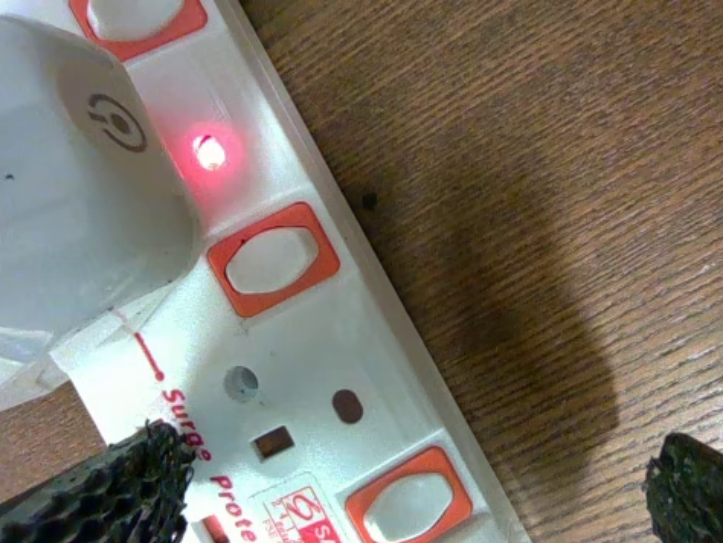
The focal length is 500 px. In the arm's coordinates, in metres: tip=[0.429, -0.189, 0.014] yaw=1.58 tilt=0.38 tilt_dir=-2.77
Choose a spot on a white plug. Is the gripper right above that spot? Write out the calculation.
White plug: at (46, 229)
Spot straight below the gripper: (424, 451)
Gap right in the picture ~ -0.046 m
Gap up in the picture ~ 0.042 m
Picture right, in the arm's axes = (cos(yaw), sin(yaw)) = (cos(1.58), sin(1.58)) = (-0.009, 1.000)
Picture up, in the arm's axes = (-sin(yaw), cos(yaw)) = (-1.000, -0.009)
Move = gap right * picture right + gap up * picture up = -0.046 * (-0.009, 1.000) + 0.042 * (-1.000, -0.009) = (-0.042, -0.046) m
Target = tip + move = (0.429, -0.189) + (-0.042, -0.046) = (0.387, -0.235) m
Length of the move = sqrt((-0.042)**2 + (-0.046)**2) = 0.062 m
Lined up (within 0.02 m)? 0.062 >= 0.02, so no
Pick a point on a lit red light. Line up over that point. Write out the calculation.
Lit red light: at (211, 150)
Spot straight below the gripper: (424, 451)
Gap right in the picture ~ -0.040 m
Gap up in the picture ~ 0.058 m
Picture right, in the arm's axes = (cos(yaw), sin(yaw)) = (cos(1.58), sin(1.58)) = (-0.009, 1.000)
Picture up, in the arm's axes = (-sin(yaw), cos(yaw)) = (-1.000, -0.009)
Move = gap right * picture right + gap up * picture up = -0.040 * (-0.009, 1.000) + 0.058 * (-1.000, -0.009) = (-0.058, -0.041) m
Target = tip + move = (0.429, -0.189) + (-0.058, -0.041) = (0.371, -0.230) m
Length of the move = sqrt((-0.058)**2 + (-0.041)**2) = 0.071 m
Lined up already (within 0.02 m)? 0.071 >= 0.02, so no
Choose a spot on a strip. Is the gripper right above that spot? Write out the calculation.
Strip: at (292, 412)
Spot straight below the gripper: (424, 451)
Gap right in the picture ~ -0.025 m
Gap up in the picture ~ 0.008 m
Picture right, in the arm's axes = (cos(yaw), sin(yaw)) = (cos(1.58), sin(1.58)) = (-0.009, 1.000)
Picture up, in the arm's axes = (-sin(yaw), cos(yaw)) = (-1.000, -0.009)
Move = gap right * picture right + gap up * picture up = -0.025 * (-0.009, 1.000) + 0.008 * (-1.000, -0.009) = (-0.008, -0.025) m
Target = tip + move = (0.429, -0.189) + (-0.008, -0.025) = (0.421, -0.214) m
Length of the move = sqrt((-0.008)**2 + (-0.025)**2) = 0.026 m
Lined up (within 0.02 m)? 0.026 >= 0.02, so no
